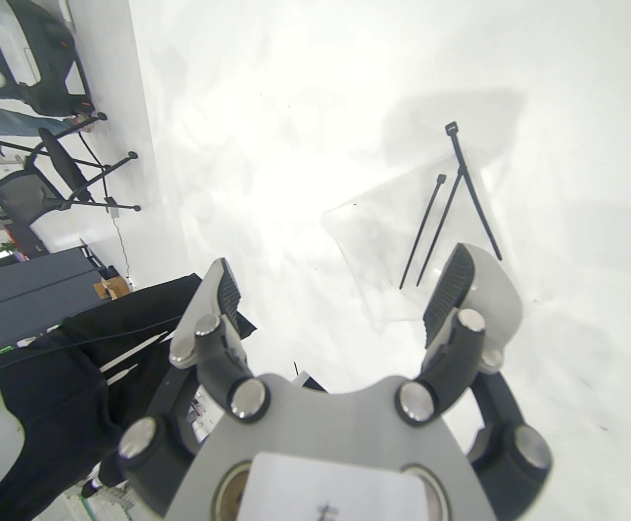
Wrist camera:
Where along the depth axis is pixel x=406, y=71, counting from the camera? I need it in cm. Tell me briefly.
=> About 13.2 centimeters.
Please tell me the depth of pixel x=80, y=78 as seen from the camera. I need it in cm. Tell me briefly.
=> Maybe 174.5 centimeters.
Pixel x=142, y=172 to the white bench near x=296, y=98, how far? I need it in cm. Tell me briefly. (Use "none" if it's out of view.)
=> approx 252.8 centimeters
